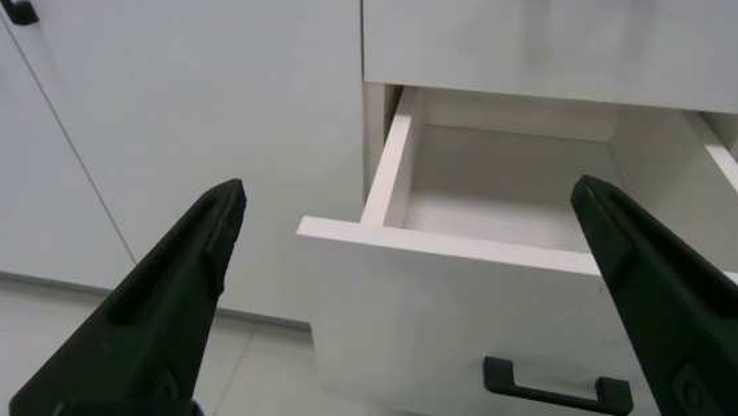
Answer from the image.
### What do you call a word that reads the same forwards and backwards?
A palindrome

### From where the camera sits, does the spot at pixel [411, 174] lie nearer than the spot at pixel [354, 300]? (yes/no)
No

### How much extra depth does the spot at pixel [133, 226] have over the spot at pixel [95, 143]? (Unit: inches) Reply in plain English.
The gap is 3.3 in.

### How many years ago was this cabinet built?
I can't tell the cabinet's age from a photo.

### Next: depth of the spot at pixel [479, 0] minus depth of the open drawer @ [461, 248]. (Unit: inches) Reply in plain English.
Depth difference is 4.9 in.

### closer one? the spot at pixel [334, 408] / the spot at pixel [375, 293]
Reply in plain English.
The spot at pixel [375, 293] sits closer.

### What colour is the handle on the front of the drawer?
The drawer's handle is black.

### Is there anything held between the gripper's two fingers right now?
No, nothing

